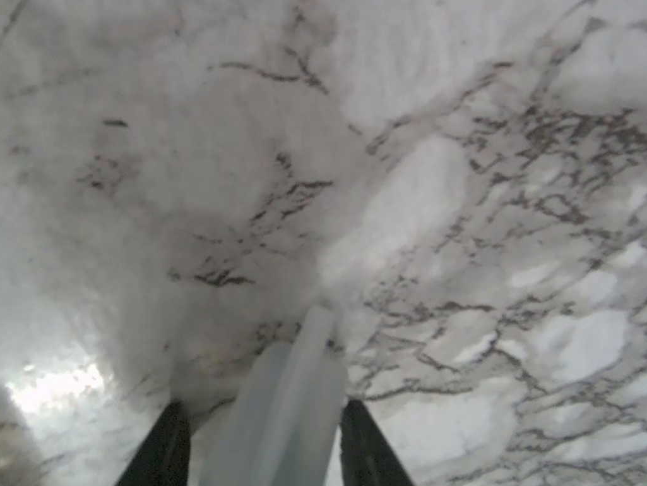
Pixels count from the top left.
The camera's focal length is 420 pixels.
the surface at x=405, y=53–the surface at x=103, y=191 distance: 6.0 cm
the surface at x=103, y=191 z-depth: 7.0 cm
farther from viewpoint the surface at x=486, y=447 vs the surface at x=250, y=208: the surface at x=486, y=447
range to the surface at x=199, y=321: 8.7 cm
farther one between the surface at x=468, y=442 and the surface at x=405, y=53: the surface at x=468, y=442
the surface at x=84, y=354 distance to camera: 8.2 cm
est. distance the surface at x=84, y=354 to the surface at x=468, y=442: 10.3 cm
